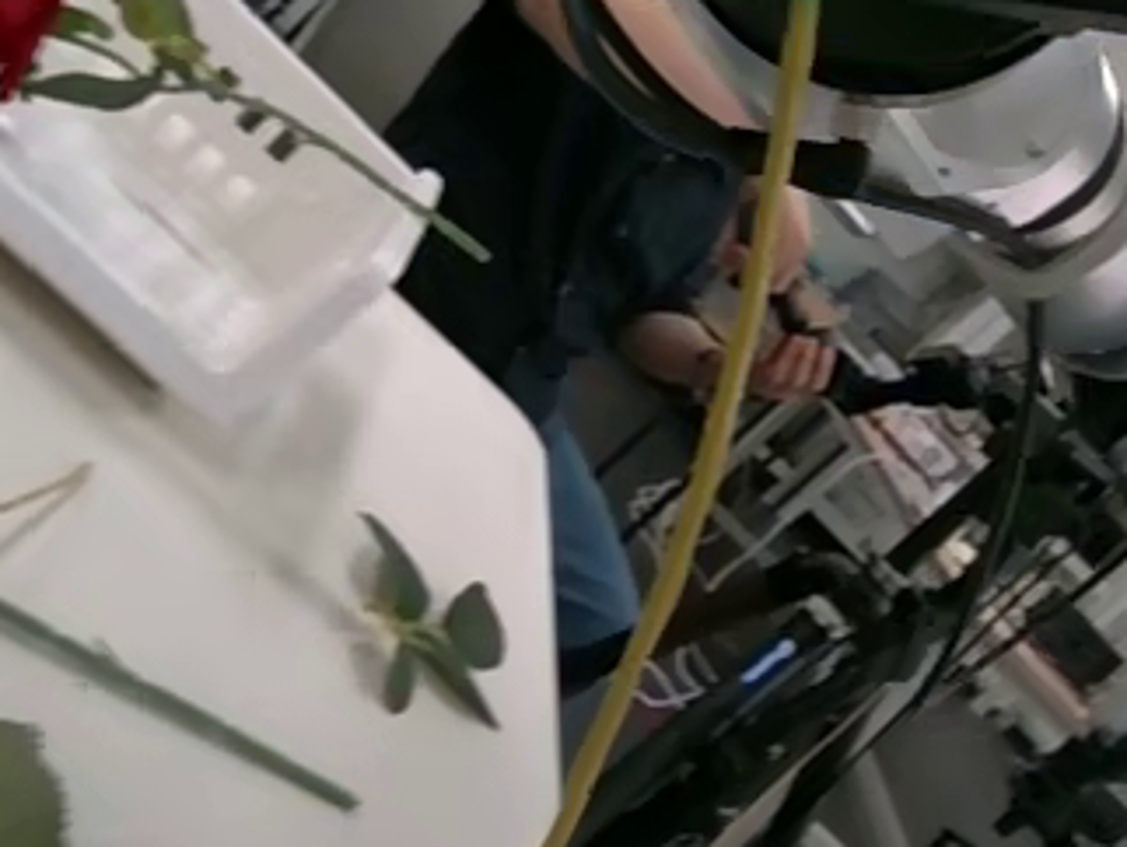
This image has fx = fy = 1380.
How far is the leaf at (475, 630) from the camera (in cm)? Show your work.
True size ≈ 4.0 cm
Opposite edges: (459, 598), (493, 666)
Size in pixels = sqrt((493 - 459)^2 + (666 - 598)^2) = 76 px
Depth = focal length * true size / size in pixels = 1380 * 4.0 / 76 = 72.6 cm
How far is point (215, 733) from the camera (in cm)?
47.1
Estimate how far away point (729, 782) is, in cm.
122.5
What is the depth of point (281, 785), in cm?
48.0
